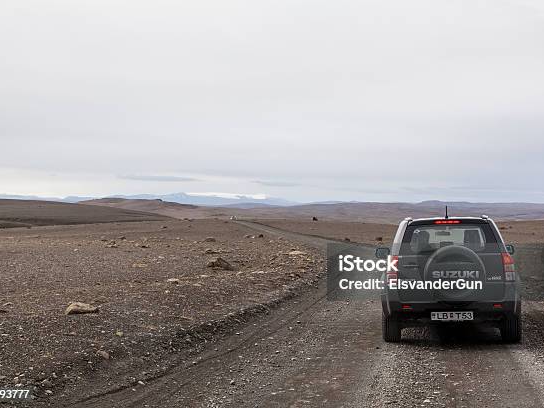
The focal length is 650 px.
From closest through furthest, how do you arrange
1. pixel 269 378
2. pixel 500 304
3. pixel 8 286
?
1. pixel 269 378
2. pixel 500 304
3. pixel 8 286

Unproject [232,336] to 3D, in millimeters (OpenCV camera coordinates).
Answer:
(-667, 2238, 11008)

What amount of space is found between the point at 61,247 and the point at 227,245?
8468mm

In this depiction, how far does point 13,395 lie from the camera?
23.2 ft

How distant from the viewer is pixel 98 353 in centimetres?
886

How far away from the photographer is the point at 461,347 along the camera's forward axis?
32.4 ft

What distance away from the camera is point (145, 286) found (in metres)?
15.7

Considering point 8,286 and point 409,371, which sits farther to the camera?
point 8,286

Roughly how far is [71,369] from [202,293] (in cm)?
668

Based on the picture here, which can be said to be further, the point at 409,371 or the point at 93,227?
the point at 93,227

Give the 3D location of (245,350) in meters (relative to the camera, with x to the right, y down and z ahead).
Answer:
(-0.40, 2.21, 9.83)

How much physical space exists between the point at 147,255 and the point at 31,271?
699 cm

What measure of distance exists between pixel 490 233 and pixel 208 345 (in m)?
4.73

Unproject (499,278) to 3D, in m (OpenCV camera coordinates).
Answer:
(3.36, 1.10, 9.64)

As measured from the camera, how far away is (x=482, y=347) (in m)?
9.84

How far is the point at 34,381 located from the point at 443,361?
5243mm

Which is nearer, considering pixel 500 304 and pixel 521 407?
pixel 521 407

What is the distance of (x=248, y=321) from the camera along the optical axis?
12500 millimetres

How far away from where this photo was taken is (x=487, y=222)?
10.3 m

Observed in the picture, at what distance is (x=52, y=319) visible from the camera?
10.7 meters

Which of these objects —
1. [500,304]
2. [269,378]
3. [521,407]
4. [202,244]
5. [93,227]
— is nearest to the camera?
[521,407]

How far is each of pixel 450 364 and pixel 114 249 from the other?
22.8m

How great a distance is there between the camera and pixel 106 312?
11.6 meters
